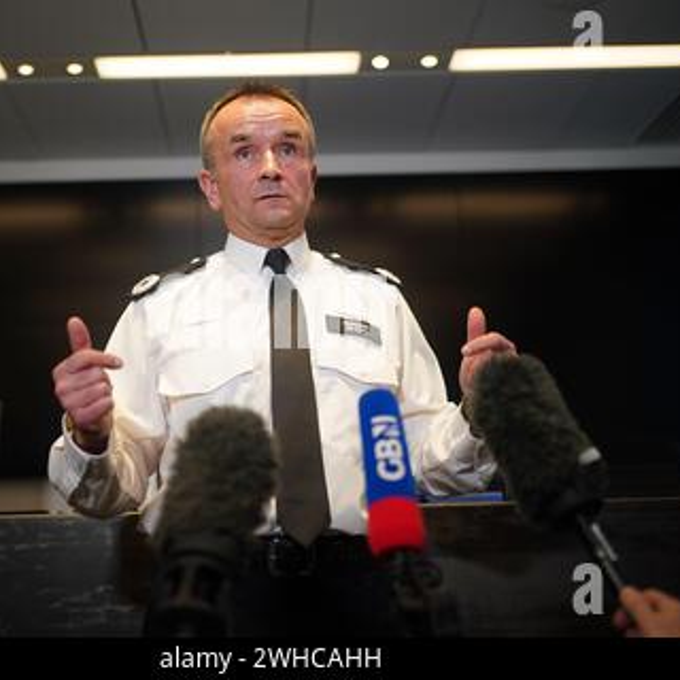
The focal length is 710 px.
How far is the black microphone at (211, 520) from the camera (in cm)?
49.4
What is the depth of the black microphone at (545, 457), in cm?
61.3
